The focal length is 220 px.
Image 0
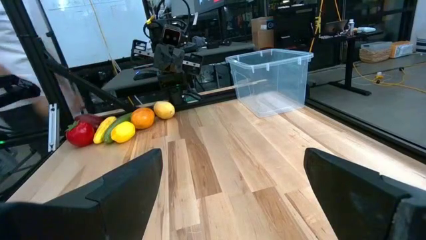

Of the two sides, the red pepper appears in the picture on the left.
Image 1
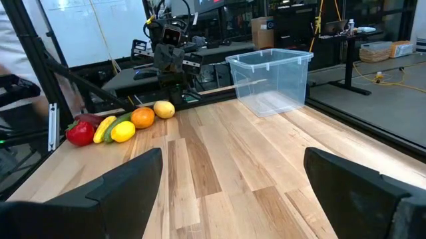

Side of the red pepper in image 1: left.
